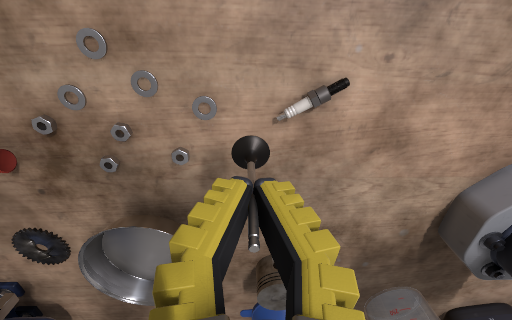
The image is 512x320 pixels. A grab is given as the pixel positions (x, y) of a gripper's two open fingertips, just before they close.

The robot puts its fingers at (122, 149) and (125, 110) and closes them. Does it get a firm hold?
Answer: Yes

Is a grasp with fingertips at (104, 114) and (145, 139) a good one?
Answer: Yes

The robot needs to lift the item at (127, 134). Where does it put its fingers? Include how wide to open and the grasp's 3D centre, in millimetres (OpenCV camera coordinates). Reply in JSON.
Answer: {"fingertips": [[106, 115], [139, 144]], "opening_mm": 41, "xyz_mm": [-135, -30, 242]}

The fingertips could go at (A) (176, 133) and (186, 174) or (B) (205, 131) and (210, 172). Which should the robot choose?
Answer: A

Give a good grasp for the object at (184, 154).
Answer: [[163, 146], [199, 162]]

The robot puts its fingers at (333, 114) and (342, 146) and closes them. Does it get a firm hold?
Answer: No

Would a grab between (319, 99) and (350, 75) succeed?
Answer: No

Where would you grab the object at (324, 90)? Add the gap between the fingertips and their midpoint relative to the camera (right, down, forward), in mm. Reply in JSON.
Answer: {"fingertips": [[303, 79], [316, 116]], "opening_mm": 39, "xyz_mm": [52, -59, 230]}

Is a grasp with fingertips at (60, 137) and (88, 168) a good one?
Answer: No

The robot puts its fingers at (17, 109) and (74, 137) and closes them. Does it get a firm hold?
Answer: Yes

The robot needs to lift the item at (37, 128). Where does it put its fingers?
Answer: [[29, 105], [63, 140]]

